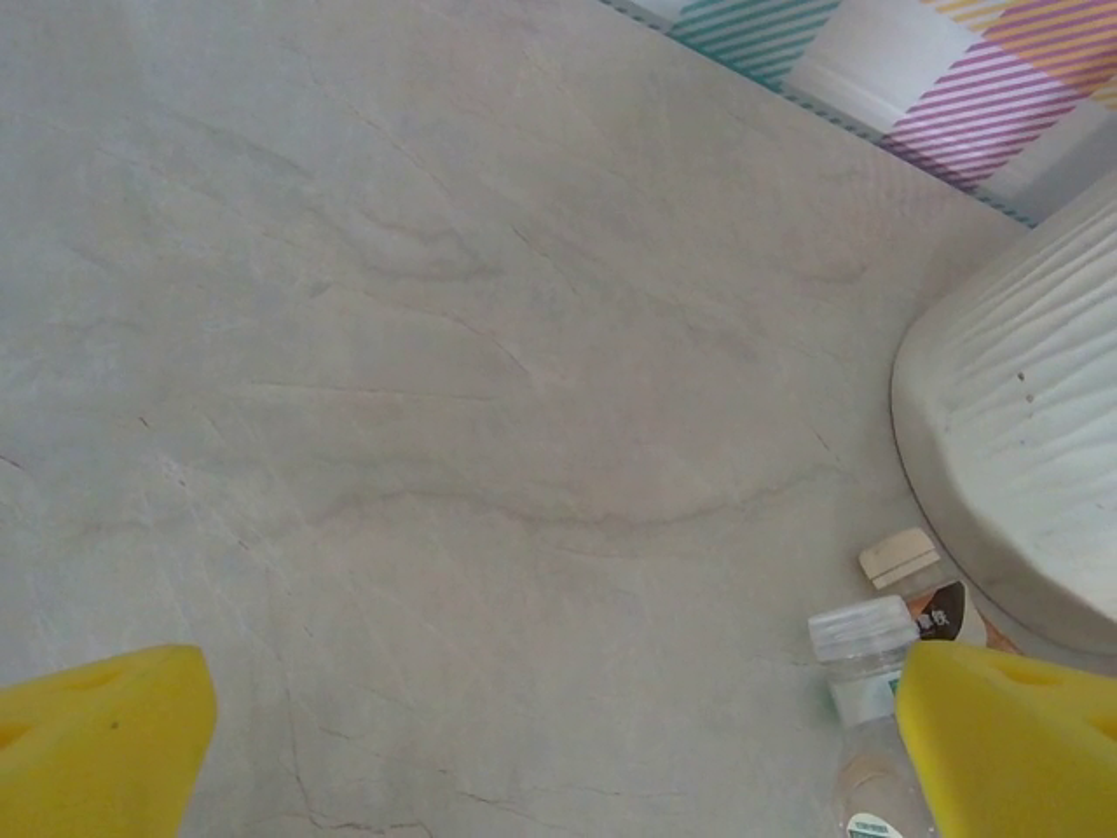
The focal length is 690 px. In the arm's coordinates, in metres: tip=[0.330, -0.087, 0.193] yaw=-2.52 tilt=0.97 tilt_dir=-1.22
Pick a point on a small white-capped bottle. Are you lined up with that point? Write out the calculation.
Small white-capped bottle: at (863, 641)
Going straight down, the gripper lands at: (375, 731)
Offset right in the picture ≈ 0.185 m
Offset up in the picture ≈ 0.033 m
Picture right, in the arm's axes = (cos(yaw), sin(yaw)) = (cos(-2.52), sin(-2.52)) = (-0.813, -0.582)
Picture up, in the arm's axes = (-sin(yaw), cos(yaw)) = (0.582, -0.813)
Move = offset right × picture right + offset up × picture up = 0.185 × (-0.813, -0.582) + 0.033 × (0.582, -0.813) = (-0.131, -0.134) m
Goal = tip + move = (0.330, -0.087) + (-0.131, -0.134) = (0.199, -0.221) m
Distance to move = √((-0.131)² + (-0.134)²) = 0.187 m
Lined up (within 0.02 m)? 0.187 ≥ 0.02, so no
